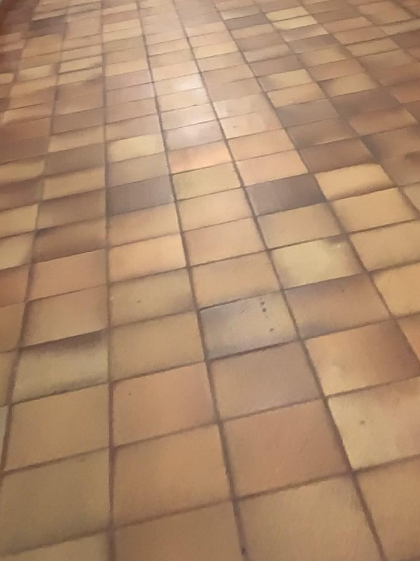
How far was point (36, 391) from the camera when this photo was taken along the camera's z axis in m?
2.40

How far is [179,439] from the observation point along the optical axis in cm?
213

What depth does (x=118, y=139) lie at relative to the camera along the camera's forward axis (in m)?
3.88

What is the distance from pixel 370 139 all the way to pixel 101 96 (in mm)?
1546

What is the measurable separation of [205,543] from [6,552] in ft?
1.33

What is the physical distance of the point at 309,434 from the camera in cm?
206

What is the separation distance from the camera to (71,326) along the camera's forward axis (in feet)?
8.65

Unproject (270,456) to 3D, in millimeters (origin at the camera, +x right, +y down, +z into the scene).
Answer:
(130, 373, 2026)

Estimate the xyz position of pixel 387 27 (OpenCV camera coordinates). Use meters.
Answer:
(0.93, -1.32, 4.69)

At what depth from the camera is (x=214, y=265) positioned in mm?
2797

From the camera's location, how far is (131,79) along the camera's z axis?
4.57 m

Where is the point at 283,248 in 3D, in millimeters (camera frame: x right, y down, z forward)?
(224, -97, 2813)

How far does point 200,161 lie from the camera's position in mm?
3524

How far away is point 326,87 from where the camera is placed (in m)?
4.02
